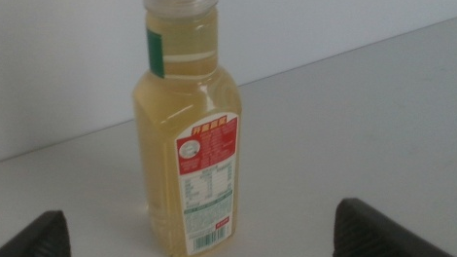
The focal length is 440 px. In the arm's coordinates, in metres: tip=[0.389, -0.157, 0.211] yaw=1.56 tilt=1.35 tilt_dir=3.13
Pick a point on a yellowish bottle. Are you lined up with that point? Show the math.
Yellowish bottle: at (186, 94)
Where the gripper would land, going straight down: below the picture
Error right in the picture ~ -0.005 m
Error up in the picture ~ 0.128 m
Picture right, in the arm's axes = (cos(yaw), sin(yaw)) = (cos(1.56), sin(1.56)) = (0.011, 1.000)
Picture up, in the arm's axes = (-sin(yaw), cos(yaw)) = (-1.000, 0.011)
Move = error right * picture right + error up * picture up = -0.005 * (0.011, 1.000) + 0.128 * (-1.000, 0.011) = (-0.128, -0.004) m
Target = tip + move = (0.389, -0.157) + (-0.128, -0.004) = (0.261, -0.161) m
Length of the move = sqrt((-0.128)**2 + (-0.004)**2) = 0.128 m
Lined up (within 0.02 m)? 0.128 >= 0.02, so no
